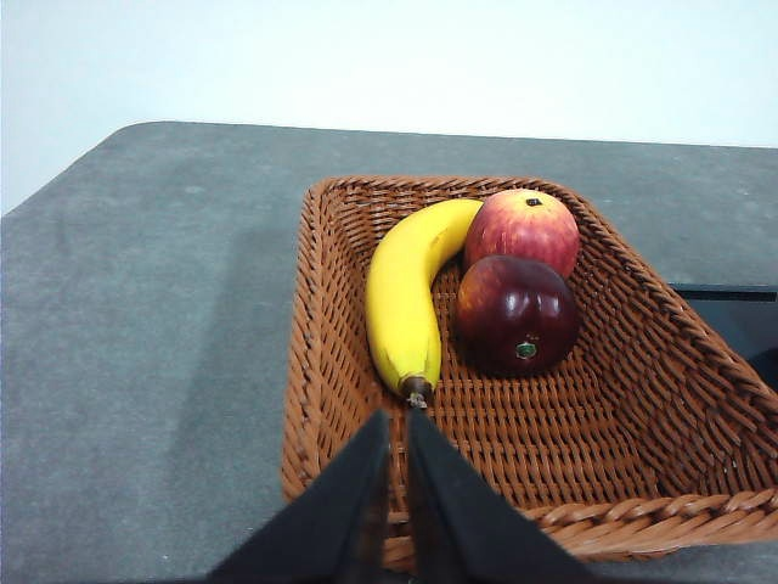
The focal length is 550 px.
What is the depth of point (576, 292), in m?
0.35
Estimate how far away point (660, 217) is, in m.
0.53
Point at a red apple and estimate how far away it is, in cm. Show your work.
Position in the image: (523, 224)
Opposite edges: (471, 227), (577, 235)
Size in pixels = √((577 - 471)² + (235 - 227)²) = 106 px
Real size ≈ 6.4 cm
Distance = focal length · real size / size in pixels = 550 · 6.4 / 106 = 33.2 cm
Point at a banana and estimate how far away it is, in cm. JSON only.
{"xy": [404, 335], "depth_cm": 26.5}
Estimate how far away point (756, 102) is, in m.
0.72
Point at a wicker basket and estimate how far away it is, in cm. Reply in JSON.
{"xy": [636, 450], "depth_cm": 26.3}
